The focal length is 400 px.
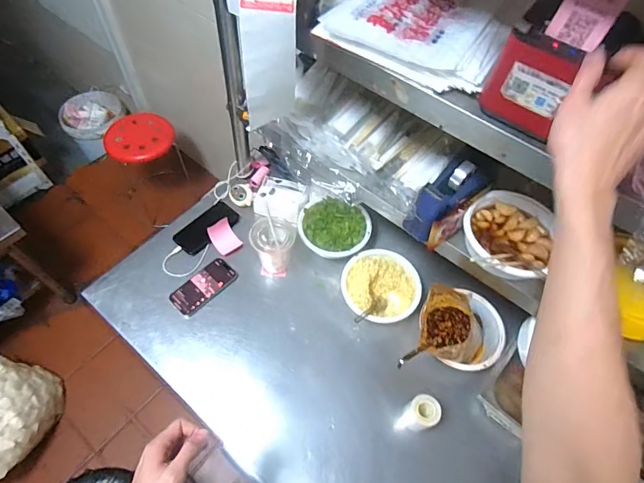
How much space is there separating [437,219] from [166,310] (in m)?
0.599

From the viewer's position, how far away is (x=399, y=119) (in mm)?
822

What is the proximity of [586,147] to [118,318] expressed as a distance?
86.9 centimetres

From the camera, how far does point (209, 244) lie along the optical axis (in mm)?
958

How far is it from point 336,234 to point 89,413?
120.3 centimetres

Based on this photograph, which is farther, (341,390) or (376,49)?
(341,390)

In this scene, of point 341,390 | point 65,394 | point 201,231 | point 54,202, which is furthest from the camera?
point 54,202

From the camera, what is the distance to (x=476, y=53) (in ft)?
1.774

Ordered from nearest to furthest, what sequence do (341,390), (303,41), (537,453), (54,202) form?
(537,453) → (303,41) → (341,390) → (54,202)

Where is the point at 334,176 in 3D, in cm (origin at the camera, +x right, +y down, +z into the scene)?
(2.5, -13.1, 80.2)

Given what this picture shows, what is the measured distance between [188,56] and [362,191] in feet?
5.678

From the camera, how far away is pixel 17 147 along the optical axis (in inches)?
73.38

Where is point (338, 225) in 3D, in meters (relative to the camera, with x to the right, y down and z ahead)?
(0.040, -0.038, 0.950)

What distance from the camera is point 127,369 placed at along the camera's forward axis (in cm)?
154.6

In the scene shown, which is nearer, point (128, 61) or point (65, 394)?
point (65, 394)

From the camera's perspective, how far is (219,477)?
1.335 metres

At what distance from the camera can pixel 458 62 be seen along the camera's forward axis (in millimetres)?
521

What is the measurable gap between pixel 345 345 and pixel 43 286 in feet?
4.259

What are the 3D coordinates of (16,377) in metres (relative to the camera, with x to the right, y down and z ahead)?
(-0.995, 0.444, 1.292)

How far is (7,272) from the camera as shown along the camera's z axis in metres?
1.353

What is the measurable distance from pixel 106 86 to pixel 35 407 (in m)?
1.751

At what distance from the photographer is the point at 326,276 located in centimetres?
92.2
